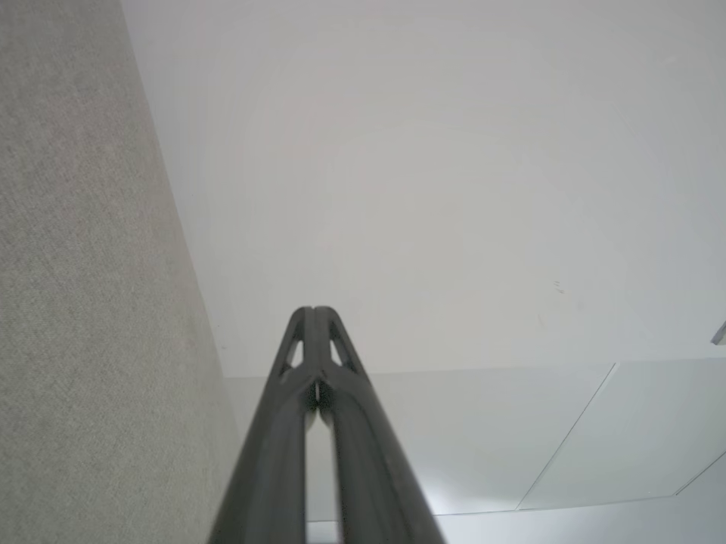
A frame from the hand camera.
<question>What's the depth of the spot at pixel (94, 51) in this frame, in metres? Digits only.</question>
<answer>0.228</answer>
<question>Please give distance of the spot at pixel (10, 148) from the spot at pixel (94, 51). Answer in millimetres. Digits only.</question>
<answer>123</answer>
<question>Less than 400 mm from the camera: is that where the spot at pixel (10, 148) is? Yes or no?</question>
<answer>Yes.</answer>
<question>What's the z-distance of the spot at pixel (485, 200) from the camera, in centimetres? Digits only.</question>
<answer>58.0</answer>
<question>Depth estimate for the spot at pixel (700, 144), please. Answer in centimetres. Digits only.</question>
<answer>53.9</answer>
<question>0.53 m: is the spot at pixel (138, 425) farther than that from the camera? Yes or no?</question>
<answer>No.</answer>
